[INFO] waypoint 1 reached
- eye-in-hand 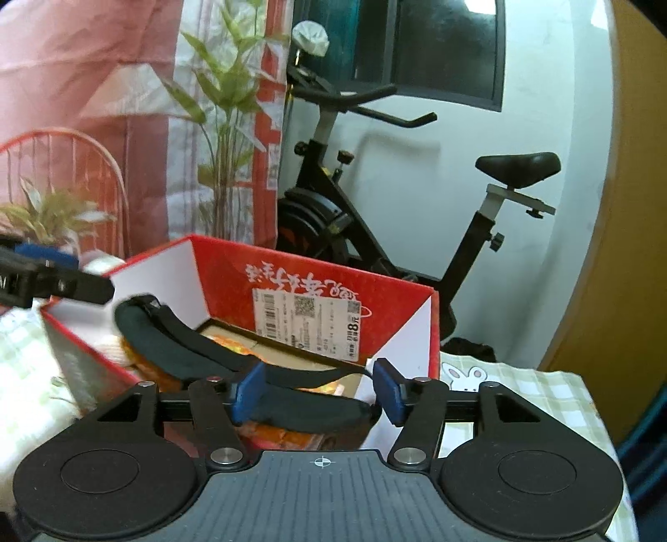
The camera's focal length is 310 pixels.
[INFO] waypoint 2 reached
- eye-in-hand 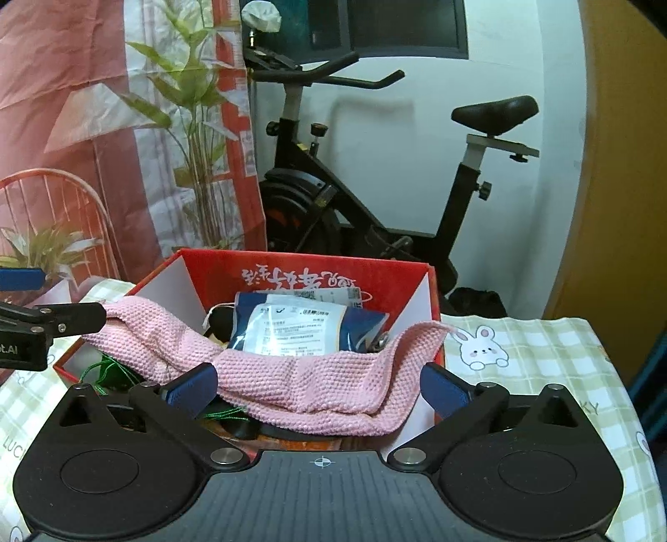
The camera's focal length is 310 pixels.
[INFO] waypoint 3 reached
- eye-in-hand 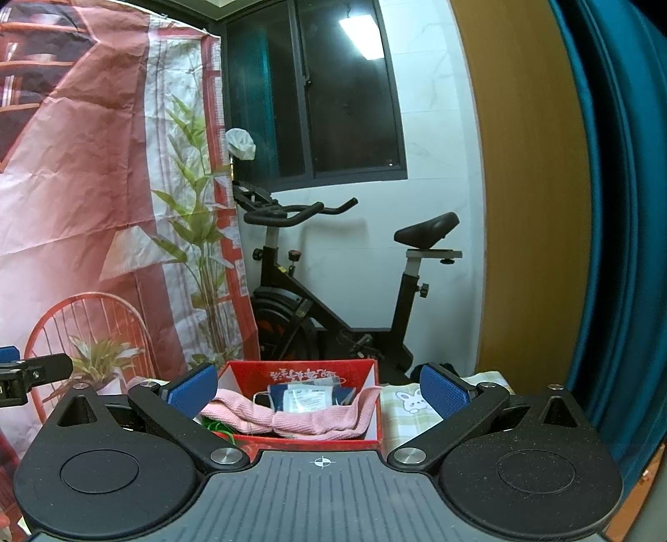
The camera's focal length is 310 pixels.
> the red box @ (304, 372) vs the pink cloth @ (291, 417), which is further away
It would be the red box.
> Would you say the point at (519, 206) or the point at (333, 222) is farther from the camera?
It would be the point at (333, 222).
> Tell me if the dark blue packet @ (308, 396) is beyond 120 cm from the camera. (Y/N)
N
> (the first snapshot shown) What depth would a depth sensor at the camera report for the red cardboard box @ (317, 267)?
That's 33.0 cm.
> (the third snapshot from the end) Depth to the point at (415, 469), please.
Looks like 5.1 cm.
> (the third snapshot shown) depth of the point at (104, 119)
That's 59.5 cm.
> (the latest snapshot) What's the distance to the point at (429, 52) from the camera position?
The depth is 101.8 cm.
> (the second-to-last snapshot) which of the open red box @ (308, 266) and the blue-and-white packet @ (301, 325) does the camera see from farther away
The open red box is more distant.
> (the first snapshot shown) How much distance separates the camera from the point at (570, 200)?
I'd estimate 69.9 cm.
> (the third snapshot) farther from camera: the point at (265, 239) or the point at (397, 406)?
That's the point at (265, 239).
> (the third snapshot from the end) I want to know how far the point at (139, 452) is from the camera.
The depth is 5.1 cm.
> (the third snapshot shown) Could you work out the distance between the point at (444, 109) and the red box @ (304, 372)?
approx 119.6 cm
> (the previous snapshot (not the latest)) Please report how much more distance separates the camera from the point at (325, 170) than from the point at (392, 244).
Roughly 14.6 cm farther from the camera.
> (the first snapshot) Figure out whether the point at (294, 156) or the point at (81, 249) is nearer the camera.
Looks like the point at (81, 249).
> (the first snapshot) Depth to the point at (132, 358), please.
Roughly 20.6 cm from the viewpoint.
